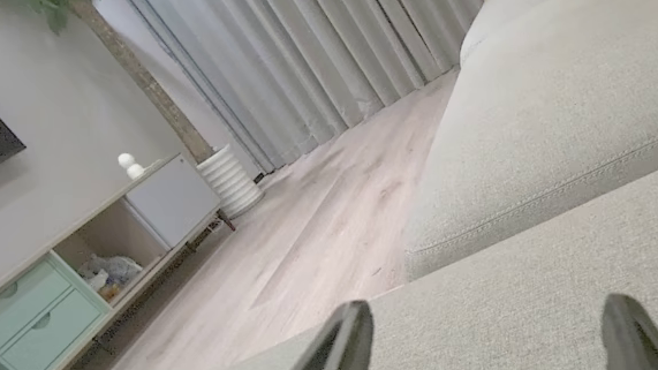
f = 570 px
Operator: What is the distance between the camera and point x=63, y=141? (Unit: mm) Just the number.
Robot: 3303
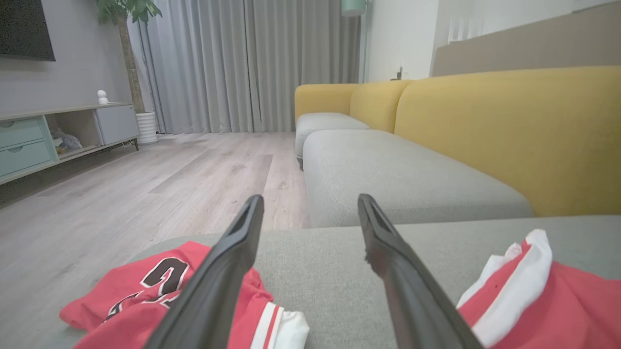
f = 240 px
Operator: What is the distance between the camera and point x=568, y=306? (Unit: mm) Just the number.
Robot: 200
